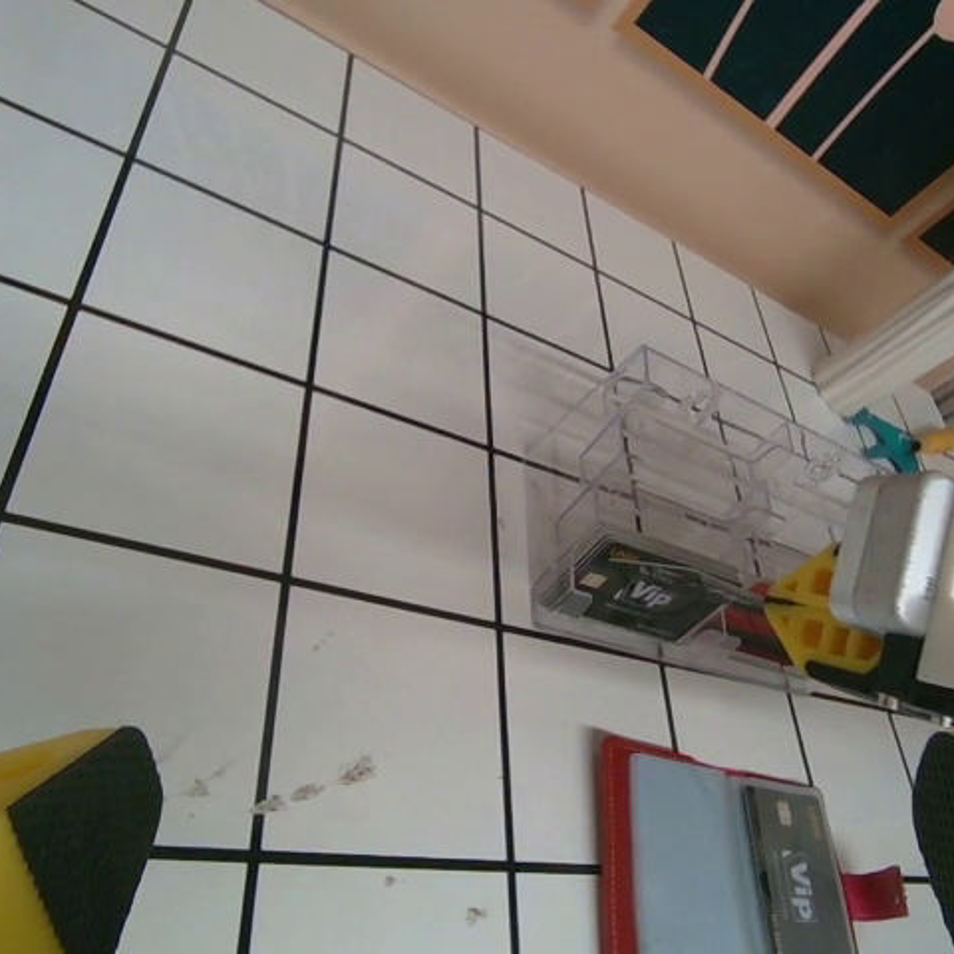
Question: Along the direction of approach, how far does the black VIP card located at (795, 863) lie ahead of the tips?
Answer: The axial distance from the jaws to the black VIP card located at (795, 863) is 186 mm.

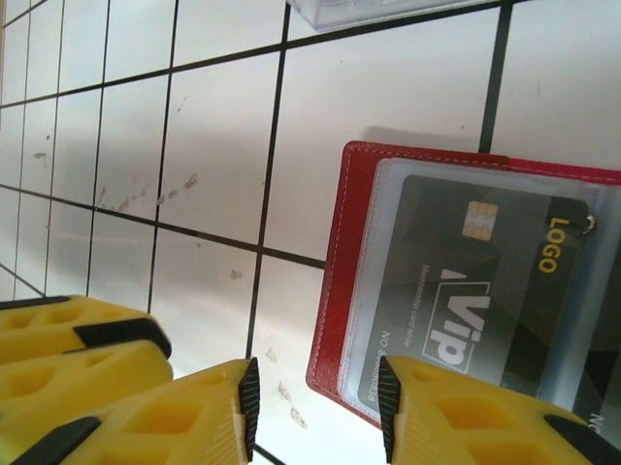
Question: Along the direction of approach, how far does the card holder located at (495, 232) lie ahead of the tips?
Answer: The axial distance from the jaws to the card holder located at (495, 232) is 35 mm.

